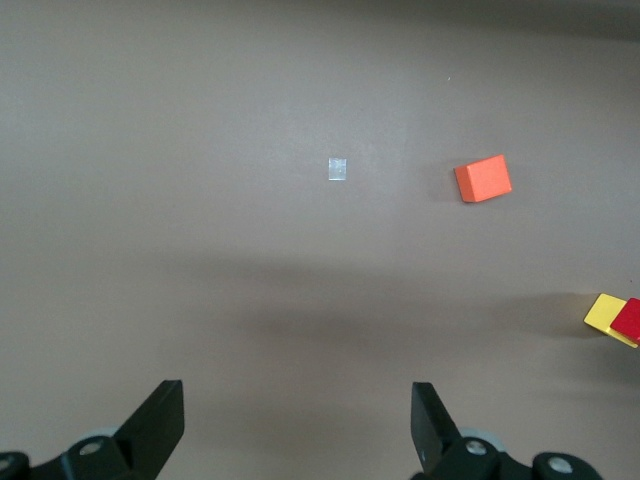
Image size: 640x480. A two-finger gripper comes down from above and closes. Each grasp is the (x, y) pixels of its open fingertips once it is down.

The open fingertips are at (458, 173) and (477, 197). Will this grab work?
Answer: No

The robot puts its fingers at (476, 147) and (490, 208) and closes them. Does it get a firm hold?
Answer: Yes

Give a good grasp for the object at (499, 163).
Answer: [[471, 211], [490, 147]]

